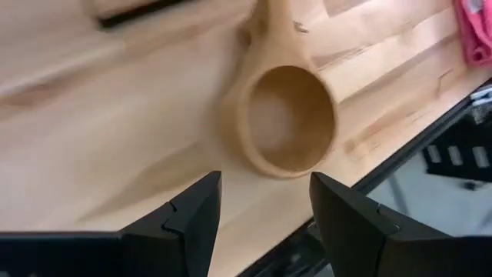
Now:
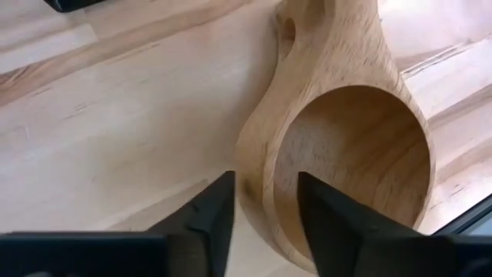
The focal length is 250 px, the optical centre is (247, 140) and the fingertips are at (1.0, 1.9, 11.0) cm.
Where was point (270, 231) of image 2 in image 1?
[250, 161]
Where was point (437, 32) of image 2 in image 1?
[349, 38]
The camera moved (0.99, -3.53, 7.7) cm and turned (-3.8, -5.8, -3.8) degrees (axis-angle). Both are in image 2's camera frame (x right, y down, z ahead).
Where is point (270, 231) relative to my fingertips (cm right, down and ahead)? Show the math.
Same point in image 1: (250, 161)
Lens distortion: small
Without the rotation = (250, 161) rotated by (3.8, 5.8, 3.8) degrees = (275, 145)
Disparity in y = 145 − 231 = -86 px
Pixels from centre = 145 − 140 = 5 px
Depth = (focal length × move down − pixels from centre × move ahead) ÷ disparity = (250 × (-3.53) − 5 × 7.7) ÷ (-86) = (-882.5 − 38.5) ÷ (-86) = -921 ÷ (-86) = 10.7 cm
Right of the camera = (x − centre x) × depth ÷ focal length = (270 − 247) × 10.7 ÷ 250 = 1.0 cm
Down from the camera = (y − centre y) × depth ÷ focal length = (231 − 140) × 10.7 ÷ 250 = 3.9 cm
Offset = (right, down, depth) − fingertips = (1.0, 3.9, 10.7) − (1.0, 1.9, 11.0) = (0.0, 2.0, -0.3) cm
If I closed now, would that point be between the fingertips? maybe
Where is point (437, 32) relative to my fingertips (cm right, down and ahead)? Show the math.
Same point in image 1: (349, 38)
Lens distortion: small
Without the rotation = (349, 38) rotated by (3.8, 5.8, 3.8) degrees = (391, 21)
Disparity in x = 391 − 437 = -46 px
Pixels from centre = 391 − 247 = 144 px
Depth = (focal length × move right − pixels from centre × move ahead) ÷ disparity = (250 × 0.99 − 144 × 7.7) ÷ (-46) = (247.5 − 1108.8) ÷ (-46) = -861.3 ÷ (-46) = 18.7 cm
Right of the camera ≈ 14.5 cm
Down from the camera ≈ -8.2 cm
Offset = (right, down, depth) − fingertips = (14.5, -8.2, 18.7) − (1.0, 1.9, 11.0) = (13.5, -10.1, 7.7) cm
If I closed now, would that point be between the fingertips? no
